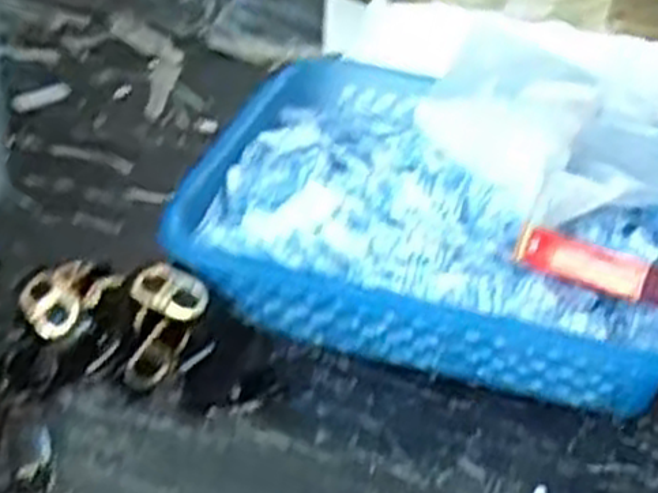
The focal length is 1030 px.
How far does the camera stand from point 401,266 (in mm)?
603

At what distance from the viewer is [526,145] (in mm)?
666

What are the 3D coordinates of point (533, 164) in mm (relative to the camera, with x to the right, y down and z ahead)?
(133, -54, 658)

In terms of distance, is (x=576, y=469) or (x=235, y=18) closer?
(x=576, y=469)

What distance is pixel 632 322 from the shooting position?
60.1 cm

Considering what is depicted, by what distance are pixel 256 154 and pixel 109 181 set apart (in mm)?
167

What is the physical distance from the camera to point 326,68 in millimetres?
781

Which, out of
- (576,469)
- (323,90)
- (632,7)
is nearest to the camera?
(576,469)

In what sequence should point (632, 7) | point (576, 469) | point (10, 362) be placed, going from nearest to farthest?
point (576, 469) → point (10, 362) → point (632, 7)

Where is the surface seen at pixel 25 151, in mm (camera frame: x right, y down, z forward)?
(-231, -73, 832)

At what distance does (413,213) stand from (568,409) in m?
0.156

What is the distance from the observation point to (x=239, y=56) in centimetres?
93.9

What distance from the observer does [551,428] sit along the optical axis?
595 millimetres

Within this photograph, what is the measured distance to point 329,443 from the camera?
60.0cm

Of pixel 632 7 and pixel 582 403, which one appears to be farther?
pixel 632 7

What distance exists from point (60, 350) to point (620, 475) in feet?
1.103

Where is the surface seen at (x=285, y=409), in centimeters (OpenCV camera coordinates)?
(-2.5, 9.6, 61.7)

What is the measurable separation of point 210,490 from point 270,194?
0.617 feet

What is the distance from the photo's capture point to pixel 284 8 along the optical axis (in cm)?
97.6

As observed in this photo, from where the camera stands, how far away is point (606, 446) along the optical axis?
588 mm

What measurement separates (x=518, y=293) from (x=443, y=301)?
0.060m

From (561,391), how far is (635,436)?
5.3 cm
